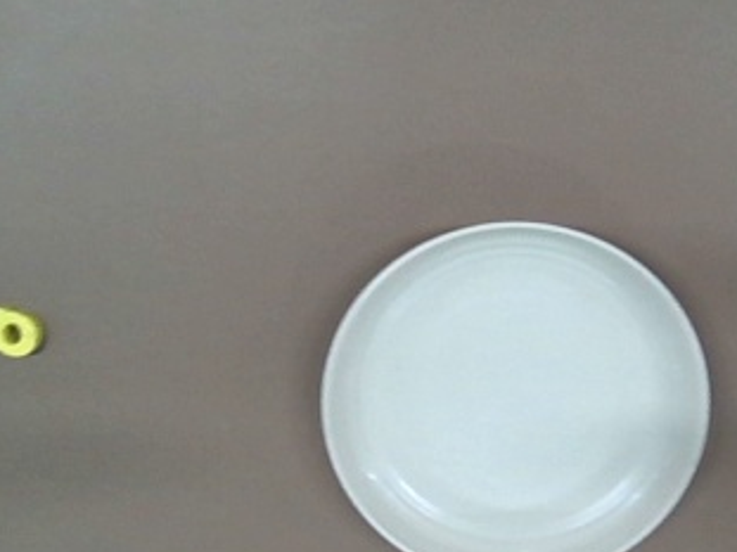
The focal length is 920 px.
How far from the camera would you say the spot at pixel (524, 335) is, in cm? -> 47.3 centimetres
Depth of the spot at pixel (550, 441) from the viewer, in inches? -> 19.0 inches
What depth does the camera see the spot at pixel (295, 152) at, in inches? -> 18.8 inches
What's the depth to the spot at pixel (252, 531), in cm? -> 52.5 centimetres
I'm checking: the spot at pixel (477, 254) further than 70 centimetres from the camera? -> No
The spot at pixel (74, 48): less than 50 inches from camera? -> Yes
